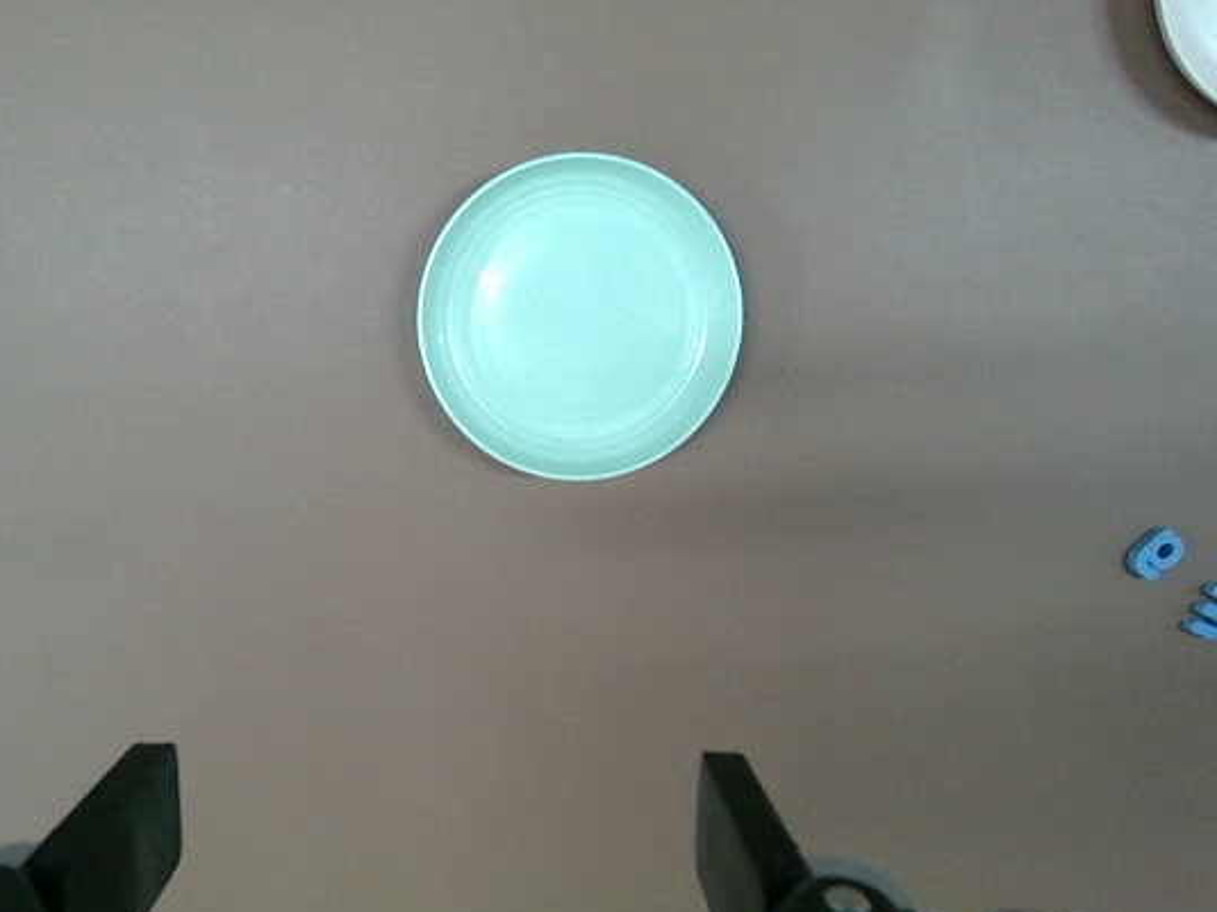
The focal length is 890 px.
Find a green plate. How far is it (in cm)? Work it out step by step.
Position in the image: (583, 292)
Opposite edges: (581, 153), (581, 478)
Span in the image = 478 - 153 = 325 px
True span ~ 19.8 cm
Distance from the camera = focal length * true span / span in the image = 890 * 19.8 / 325 = 54.2 cm
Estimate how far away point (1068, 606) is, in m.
0.60
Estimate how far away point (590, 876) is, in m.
0.64
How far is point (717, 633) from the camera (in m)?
0.60
